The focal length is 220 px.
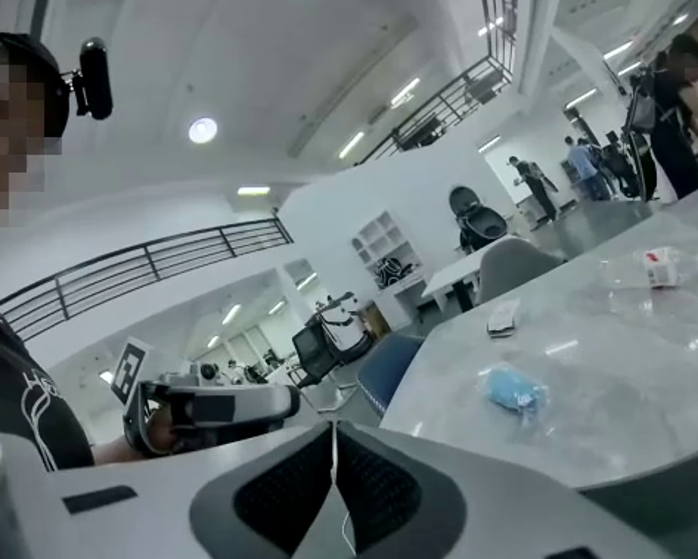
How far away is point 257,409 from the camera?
0.423 feet

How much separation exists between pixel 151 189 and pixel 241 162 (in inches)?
98.95

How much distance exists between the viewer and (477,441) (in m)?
0.245

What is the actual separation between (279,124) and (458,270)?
640.4 cm

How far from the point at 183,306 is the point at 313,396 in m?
2.523

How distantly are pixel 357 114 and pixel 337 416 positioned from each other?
27.261 ft

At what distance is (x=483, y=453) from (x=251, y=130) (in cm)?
694.2

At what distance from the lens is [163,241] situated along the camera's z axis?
3122 mm

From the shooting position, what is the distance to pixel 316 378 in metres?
2.206

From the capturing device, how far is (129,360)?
0.462 ft

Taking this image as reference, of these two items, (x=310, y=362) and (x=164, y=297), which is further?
(x=164, y=297)

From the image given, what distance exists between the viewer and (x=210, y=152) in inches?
184.01

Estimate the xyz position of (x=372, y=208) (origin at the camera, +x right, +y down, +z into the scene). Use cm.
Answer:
(42.1, -126.1, 395.4)

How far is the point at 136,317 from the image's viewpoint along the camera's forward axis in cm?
231.5

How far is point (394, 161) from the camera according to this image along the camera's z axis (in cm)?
363.1

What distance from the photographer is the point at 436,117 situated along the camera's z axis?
4.449 meters

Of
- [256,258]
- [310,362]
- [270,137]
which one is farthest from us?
[270,137]

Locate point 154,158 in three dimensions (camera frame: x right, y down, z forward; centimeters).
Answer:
(-397.6, -272.3, 354.3)

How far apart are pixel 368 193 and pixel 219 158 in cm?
392.4

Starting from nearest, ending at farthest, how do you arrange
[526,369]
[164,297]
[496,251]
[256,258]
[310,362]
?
[526,369] → [496,251] → [310,362] → [164,297] → [256,258]

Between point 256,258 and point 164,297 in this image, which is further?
point 256,258

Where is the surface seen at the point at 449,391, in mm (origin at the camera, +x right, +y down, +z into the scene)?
(208, 221, 397)
